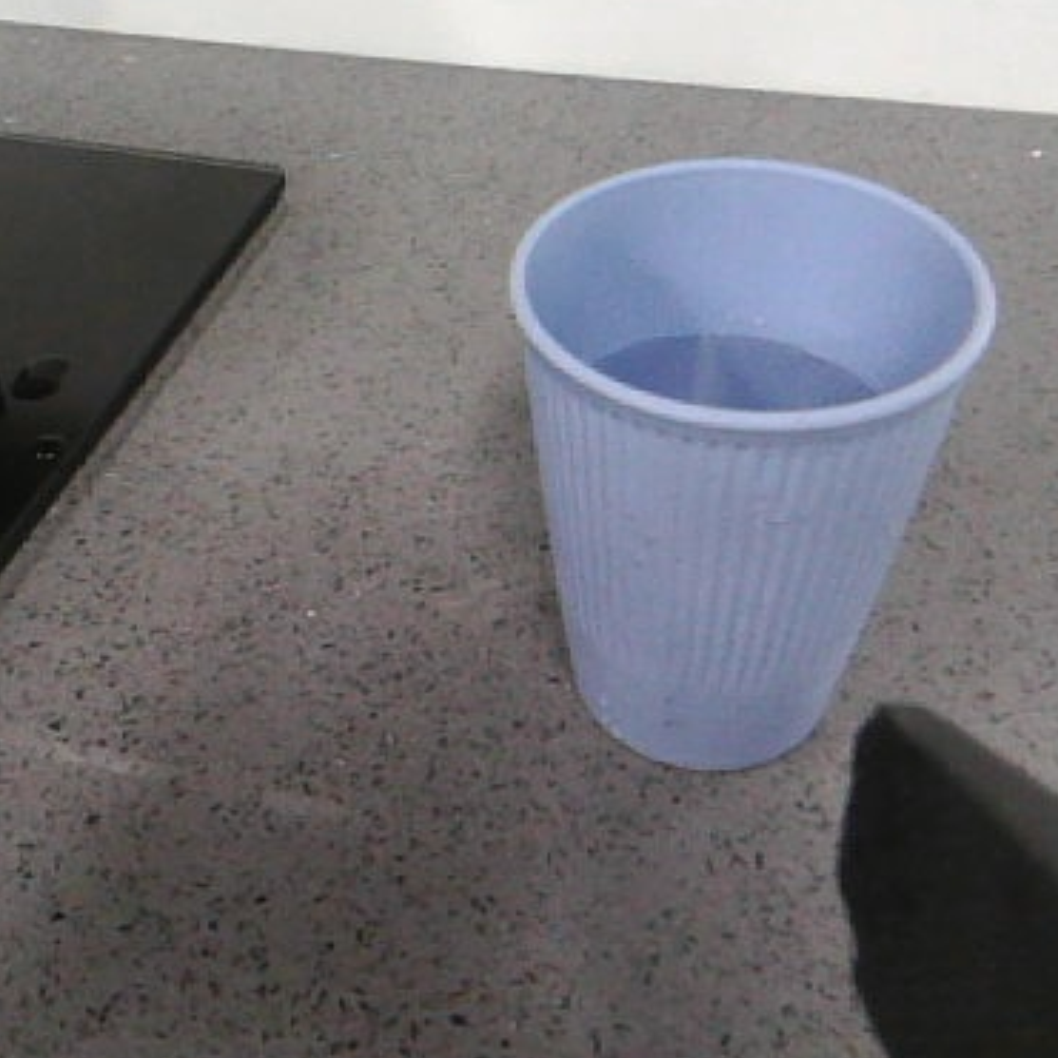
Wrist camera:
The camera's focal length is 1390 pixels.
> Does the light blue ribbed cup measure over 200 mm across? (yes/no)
no
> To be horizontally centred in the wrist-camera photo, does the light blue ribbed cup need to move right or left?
left
